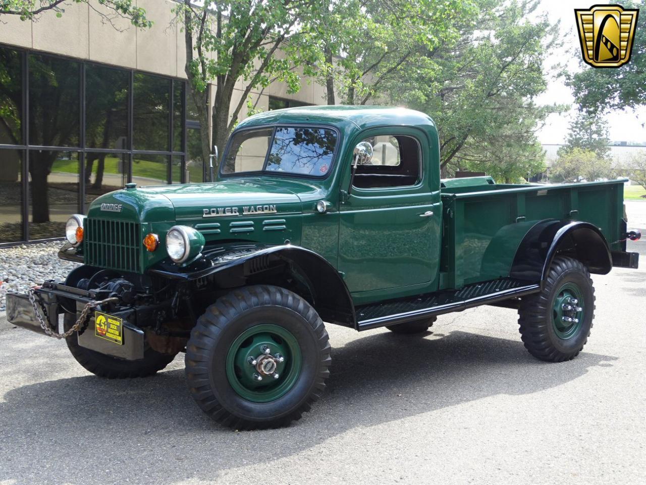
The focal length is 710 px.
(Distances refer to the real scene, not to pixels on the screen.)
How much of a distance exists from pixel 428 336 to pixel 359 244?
2.39 meters

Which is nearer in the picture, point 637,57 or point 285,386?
point 285,386

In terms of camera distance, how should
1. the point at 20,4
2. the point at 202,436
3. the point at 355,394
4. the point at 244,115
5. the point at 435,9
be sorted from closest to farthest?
the point at 202,436, the point at 355,394, the point at 20,4, the point at 435,9, the point at 244,115

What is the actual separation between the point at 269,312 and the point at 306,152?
1435 mm

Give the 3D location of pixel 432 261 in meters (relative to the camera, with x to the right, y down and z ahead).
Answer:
(0.85, 0.15, 5.47)

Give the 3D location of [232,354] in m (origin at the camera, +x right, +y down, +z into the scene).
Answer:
(-0.54, 0.66, 4.20)

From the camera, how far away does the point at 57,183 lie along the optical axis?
1323cm

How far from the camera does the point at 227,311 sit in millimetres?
4148

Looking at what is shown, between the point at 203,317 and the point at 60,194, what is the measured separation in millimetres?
10169

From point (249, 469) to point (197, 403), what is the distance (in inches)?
25.0

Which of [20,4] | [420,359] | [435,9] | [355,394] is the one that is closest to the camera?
[355,394]

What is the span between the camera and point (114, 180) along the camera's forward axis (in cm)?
1455

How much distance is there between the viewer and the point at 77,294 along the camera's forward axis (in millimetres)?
4527

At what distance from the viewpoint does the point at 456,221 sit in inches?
217

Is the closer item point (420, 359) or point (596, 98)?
point (420, 359)

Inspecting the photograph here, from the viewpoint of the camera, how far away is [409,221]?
17.3ft

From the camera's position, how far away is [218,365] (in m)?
4.12

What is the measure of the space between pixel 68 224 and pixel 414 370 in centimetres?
293

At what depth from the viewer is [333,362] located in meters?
5.97

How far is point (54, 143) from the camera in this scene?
13.1 m

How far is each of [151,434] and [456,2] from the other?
37.7 ft

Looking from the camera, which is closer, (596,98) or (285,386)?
(285,386)

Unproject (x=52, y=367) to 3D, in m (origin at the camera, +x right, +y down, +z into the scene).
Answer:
(-2.17, 1.00, 5.67)
